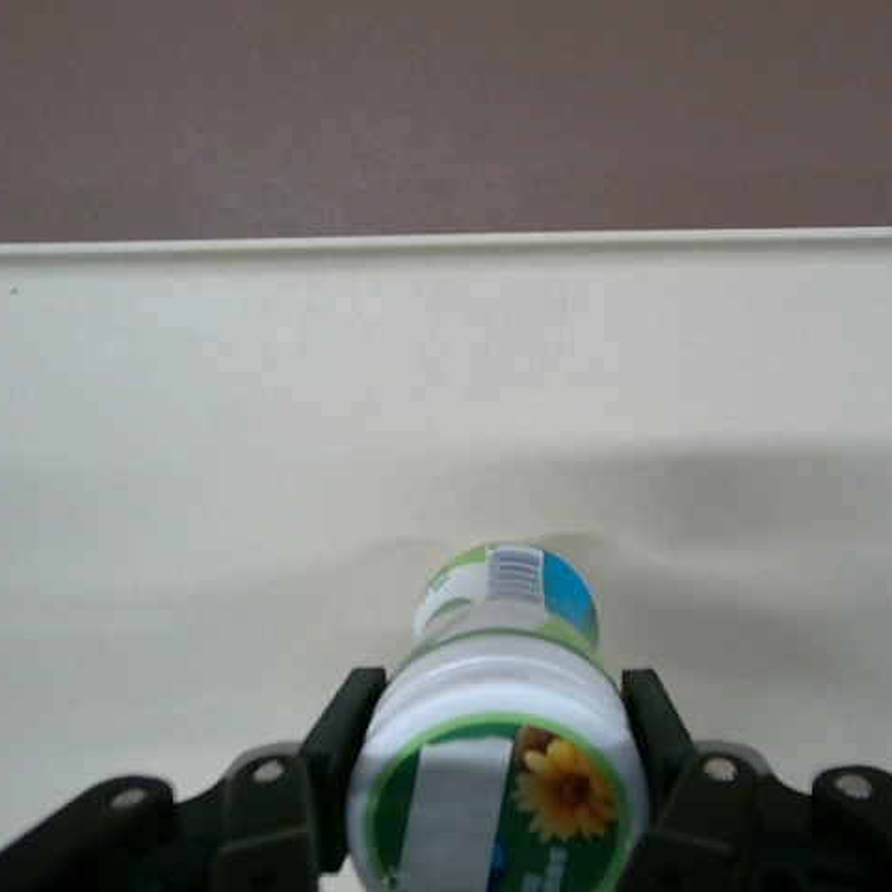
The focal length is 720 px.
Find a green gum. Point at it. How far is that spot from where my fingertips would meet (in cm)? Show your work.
Where the fingertips would meet: at (508, 693), depth ≈ 15.5 cm
Green gum: at (500, 744), depth ≈ 12.3 cm
Forward = object depth - fingertip depth = 12.3 - 15.5 = -3.2 cm
Right of the fingertips ≈ 0.1 cm
Down from the fingertips ≈ -0.2 cm
Distance = √(forward² + right² + down²) = √((-3.2)² + 0.1² + (-0.2)²) = 3.2 cm
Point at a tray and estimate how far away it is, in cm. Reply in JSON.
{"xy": [192, 428], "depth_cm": 23.9}
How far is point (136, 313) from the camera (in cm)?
23.4
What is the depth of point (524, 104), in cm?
22.8
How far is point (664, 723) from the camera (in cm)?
12.0
